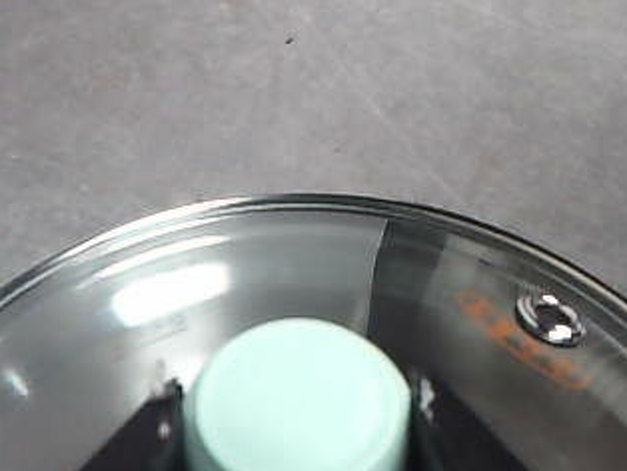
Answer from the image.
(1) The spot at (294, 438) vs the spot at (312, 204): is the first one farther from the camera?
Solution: nope
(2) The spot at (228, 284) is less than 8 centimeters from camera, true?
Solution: nope
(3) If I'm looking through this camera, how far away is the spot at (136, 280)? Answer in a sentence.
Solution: As far as I can tell, the spot at (136, 280) is 17.9 centimeters from the camera.
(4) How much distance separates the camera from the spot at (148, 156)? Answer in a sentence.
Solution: Looking through the camera, the spot at (148, 156) is about 41.8 centimeters away.
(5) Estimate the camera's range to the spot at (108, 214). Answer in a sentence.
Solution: In camera coordinates, the spot at (108, 214) has a depth of 39.3 centimeters.
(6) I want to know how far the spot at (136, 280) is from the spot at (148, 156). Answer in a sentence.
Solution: The vector from the spot at (136, 280) to the spot at (148, 156) has a length of 24.7 centimeters.
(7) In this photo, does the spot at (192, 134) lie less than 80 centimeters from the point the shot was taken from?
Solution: yep
